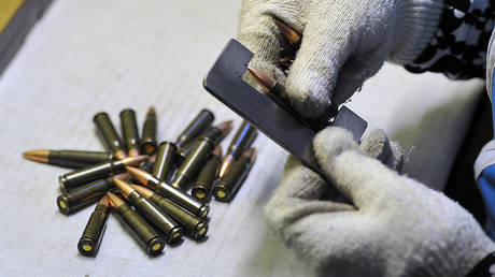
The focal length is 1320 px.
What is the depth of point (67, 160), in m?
0.84
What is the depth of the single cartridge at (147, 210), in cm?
80.2
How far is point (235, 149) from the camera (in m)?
0.85
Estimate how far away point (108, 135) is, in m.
0.86
